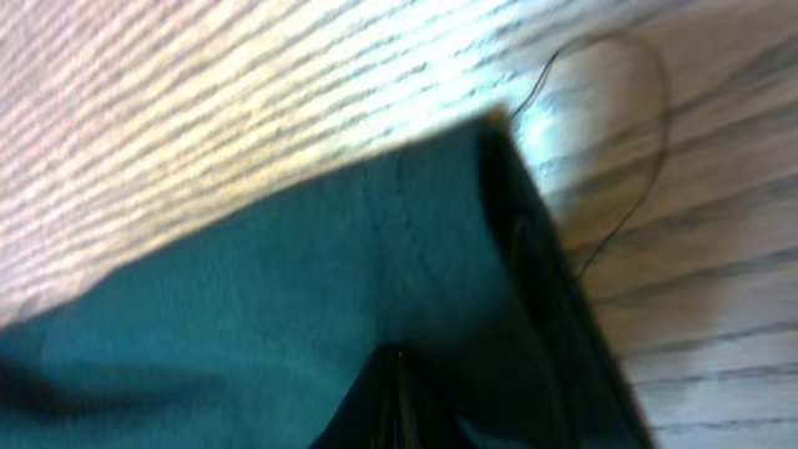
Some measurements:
[INFO] the garment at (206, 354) L/R of the gripper: left
